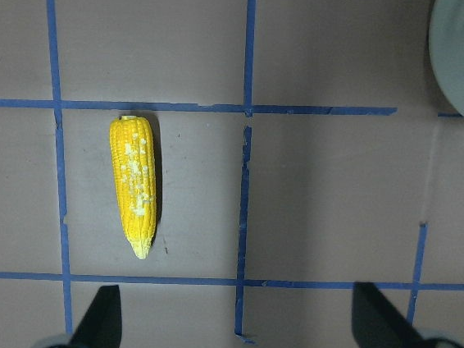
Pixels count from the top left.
Query: How long is the corn in reality? (Unit: millimeters) Leave out the unit.
Result: 183
Query: What's the corn's width? (Unit: millimeters) Leave out the unit.
Result: 46
Query: Camera-to-corn range? (Unit: millimeters) Leave out the unit.
Result: 436
